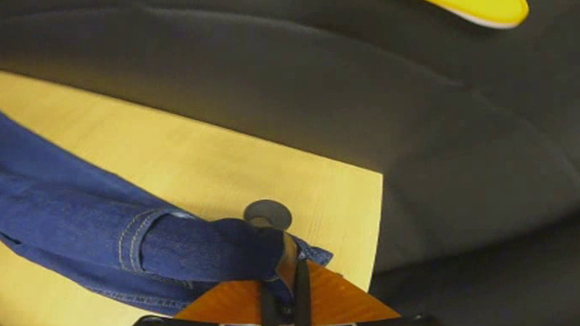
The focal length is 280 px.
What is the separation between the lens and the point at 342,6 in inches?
5.40

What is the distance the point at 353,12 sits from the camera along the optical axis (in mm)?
140

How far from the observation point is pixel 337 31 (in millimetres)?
157

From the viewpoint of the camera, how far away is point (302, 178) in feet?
1.028

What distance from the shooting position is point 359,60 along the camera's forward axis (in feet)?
0.580

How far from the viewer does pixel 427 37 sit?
14.0cm

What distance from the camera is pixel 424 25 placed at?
0.437 feet
